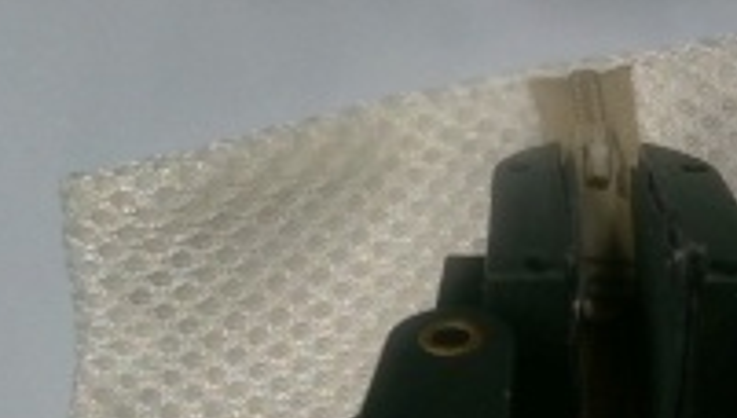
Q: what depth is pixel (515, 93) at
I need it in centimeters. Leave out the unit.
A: 12.0
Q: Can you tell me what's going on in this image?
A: A dark gripper with a translucent tan piece between its two sides is positioned over an off-white, holey fabric lying on a plain greyish surface.
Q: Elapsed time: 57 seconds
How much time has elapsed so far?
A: 57 seconds have elapsed.
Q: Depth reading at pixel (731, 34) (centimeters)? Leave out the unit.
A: 11.8
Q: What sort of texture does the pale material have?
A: A mesh of small, rounded holes
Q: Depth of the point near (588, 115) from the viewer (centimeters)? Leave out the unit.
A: 10.3
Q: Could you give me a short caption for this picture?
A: A dark gripper reaches over a piece of pale mesh material on a plain surface.
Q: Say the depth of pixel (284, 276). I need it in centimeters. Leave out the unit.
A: 12.0
